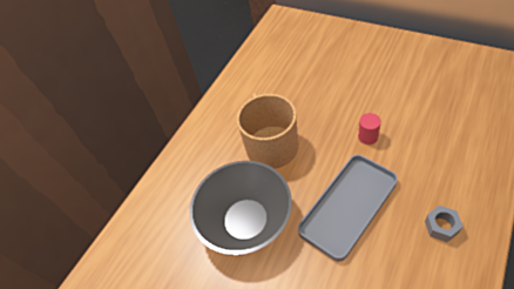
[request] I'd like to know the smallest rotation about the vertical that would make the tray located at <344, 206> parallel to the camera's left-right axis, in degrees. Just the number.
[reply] 50
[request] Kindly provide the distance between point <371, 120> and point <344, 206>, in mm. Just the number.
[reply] 137
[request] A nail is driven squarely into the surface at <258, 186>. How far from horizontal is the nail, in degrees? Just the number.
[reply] 40
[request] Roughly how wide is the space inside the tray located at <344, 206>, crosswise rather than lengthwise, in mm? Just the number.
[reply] 71
